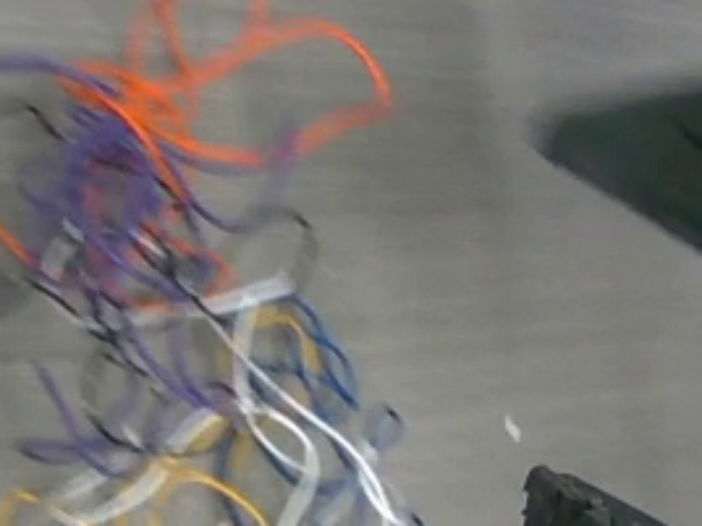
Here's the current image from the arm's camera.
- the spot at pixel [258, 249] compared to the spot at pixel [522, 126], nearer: The spot at pixel [258, 249].
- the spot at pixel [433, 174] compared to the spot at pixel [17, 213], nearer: The spot at pixel [17, 213].
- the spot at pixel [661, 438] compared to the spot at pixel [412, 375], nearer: The spot at pixel [412, 375].
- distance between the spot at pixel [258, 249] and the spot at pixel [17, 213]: 80 mm.
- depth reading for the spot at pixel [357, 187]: 365 mm.
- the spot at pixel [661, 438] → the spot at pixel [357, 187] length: 171 mm.
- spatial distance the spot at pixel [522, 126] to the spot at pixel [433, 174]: 50 mm.
